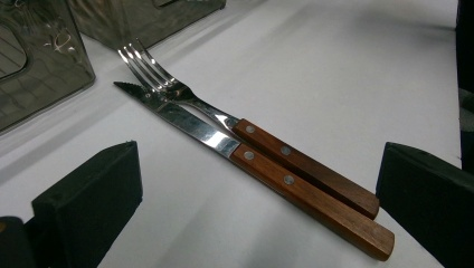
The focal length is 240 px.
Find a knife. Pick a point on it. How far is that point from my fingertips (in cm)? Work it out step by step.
Where the fingertips would meet: at (257, 149), depth ≈ 11.4 cm
Knife: at (356, 228), depth ≈ 12.7 cm
Forward = object depth - fingertip depth = 12.7 - 11.4 = 1.3 cm
Right of the fingertips ≈ 5.3 cm
Down from the fingertips ≈ 4.2 cm
Straight-line distance = √(forward² + right² + down²) = √(1.3² + 5.3² + 4.2²) = 6.9 cm
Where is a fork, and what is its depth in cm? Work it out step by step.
Pixel: (160, 83)
Opposite edges: (119, 49), (375, 217)
Span in the image = √((375 - 119)² + (217 - 49)²) = 306 px
True span ≈ 21.7 cm
Depth = focal length · true span / span in the image = 240 · 21.7 / 306 = 17.0 cm
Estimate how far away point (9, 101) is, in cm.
13.9
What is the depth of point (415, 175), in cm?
6.9
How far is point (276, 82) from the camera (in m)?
0.213
